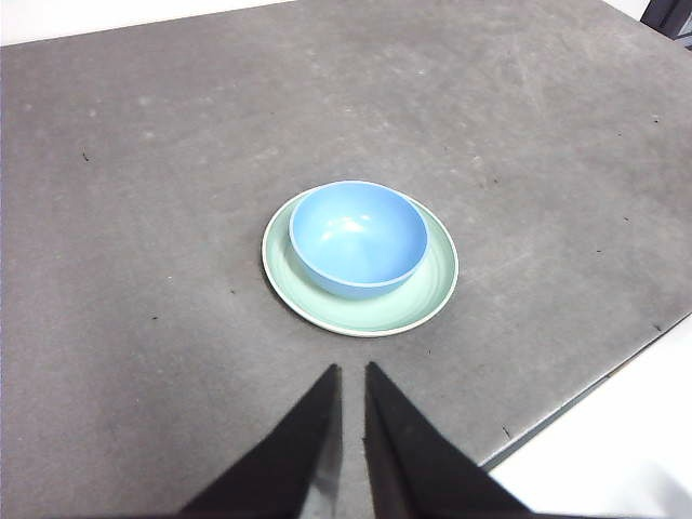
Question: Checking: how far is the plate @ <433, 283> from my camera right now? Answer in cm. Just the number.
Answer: 50.0

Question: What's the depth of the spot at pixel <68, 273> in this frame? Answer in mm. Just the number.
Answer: 469

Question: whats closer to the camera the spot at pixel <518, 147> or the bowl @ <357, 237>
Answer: bowl @ <357, 237>

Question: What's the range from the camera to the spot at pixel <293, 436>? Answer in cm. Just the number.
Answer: 8.7

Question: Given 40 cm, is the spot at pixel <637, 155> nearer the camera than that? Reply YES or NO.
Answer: NO

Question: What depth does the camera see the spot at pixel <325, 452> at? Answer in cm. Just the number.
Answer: 9.3

